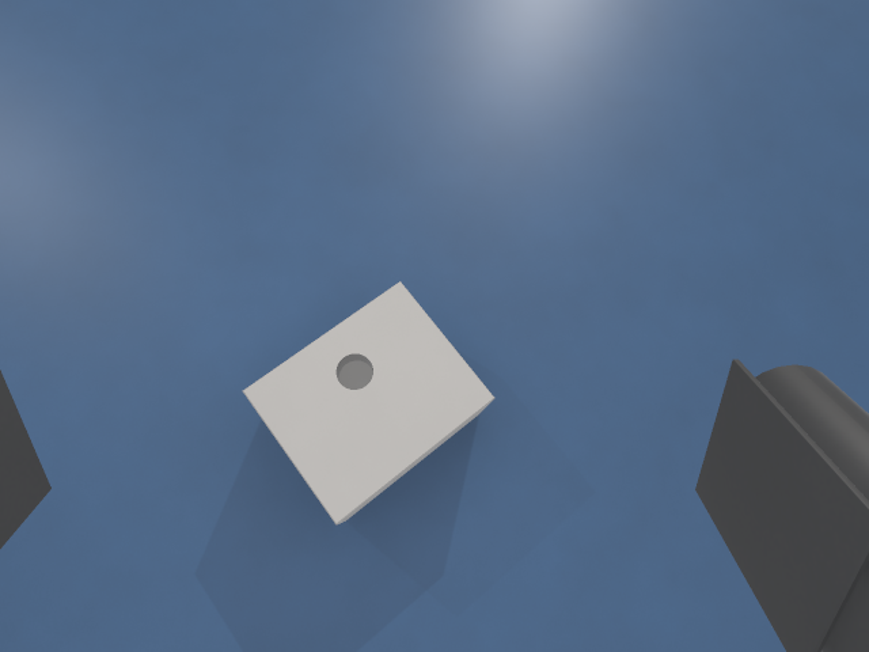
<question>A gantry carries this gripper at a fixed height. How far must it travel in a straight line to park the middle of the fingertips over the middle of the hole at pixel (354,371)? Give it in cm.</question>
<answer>about 4 cm</answer>
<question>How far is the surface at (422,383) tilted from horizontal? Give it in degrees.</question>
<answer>about 0°</answer>
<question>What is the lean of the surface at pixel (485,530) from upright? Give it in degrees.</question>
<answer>about 90°</answer>
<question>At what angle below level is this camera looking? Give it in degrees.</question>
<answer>about 72°</answer>
